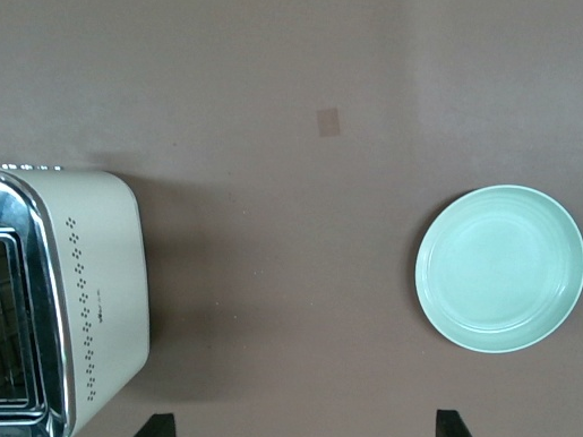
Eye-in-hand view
<question>Please report the distance between the lens and the toaster at pixel x=59, y=305. Reply in plain English.</question>
<answer>About 35.0 centimeters from the camera.</answer>
<question>Please report the distance between the lens and the pale mint-green plate at pixel x=503, y=259. Reply in plain English.</question>
<answer>About 52.0 centimeters from the camera.</answer>
<question>The pale mint-green plate at pixel x=503, y=259 less wide than 8 centimeters?</question>
<answer>No.</answer>
<question>How far apart are the toaster at pixel x=59, y=305 and the pale mint-green plate at pixel x=503, y=259 in real space, point to point? Reply in plain English.</question>
<answer>Around 45.5 centimeters.</answer>
